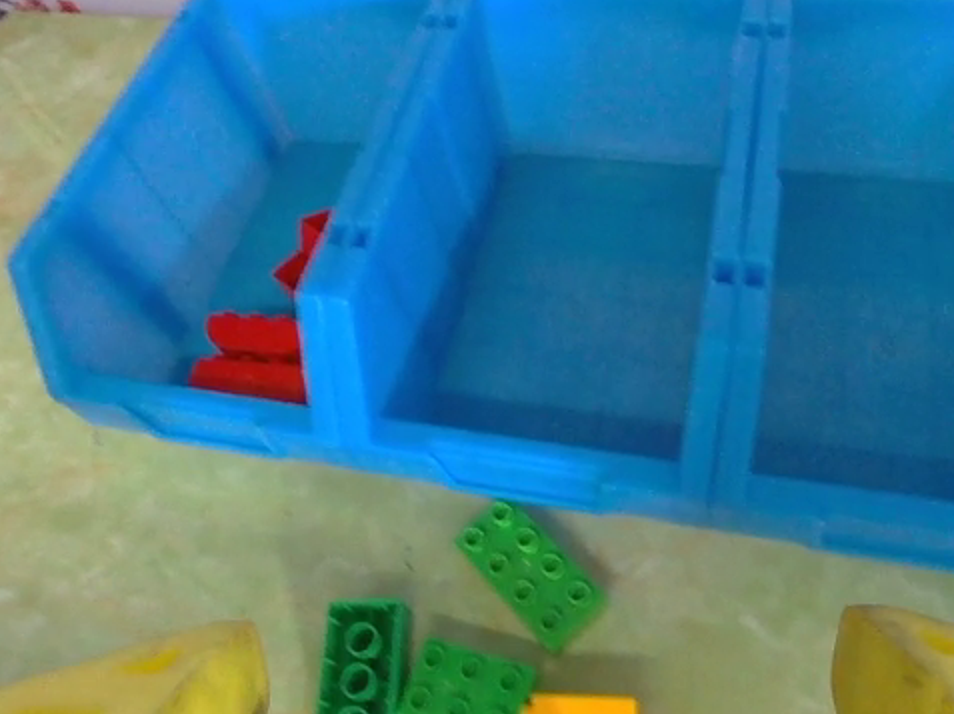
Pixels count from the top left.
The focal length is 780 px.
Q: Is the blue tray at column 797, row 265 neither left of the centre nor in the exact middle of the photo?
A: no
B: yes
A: B
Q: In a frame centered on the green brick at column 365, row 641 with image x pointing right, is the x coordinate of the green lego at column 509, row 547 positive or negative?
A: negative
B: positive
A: B
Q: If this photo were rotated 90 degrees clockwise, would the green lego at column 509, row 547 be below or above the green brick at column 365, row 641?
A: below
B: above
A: A
